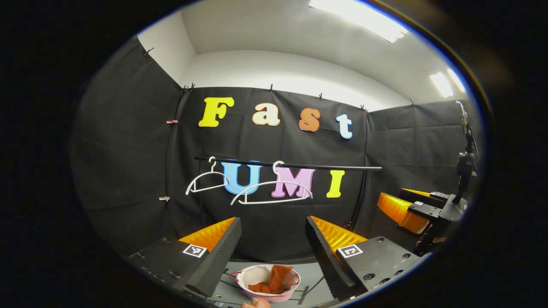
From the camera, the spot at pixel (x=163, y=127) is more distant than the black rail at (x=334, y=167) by three hundred forty millimetres.
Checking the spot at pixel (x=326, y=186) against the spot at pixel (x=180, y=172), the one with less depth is the spot at pixel (x=180, y=172).
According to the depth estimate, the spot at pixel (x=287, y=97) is one thousand one hundred ten millimetres from the camera.
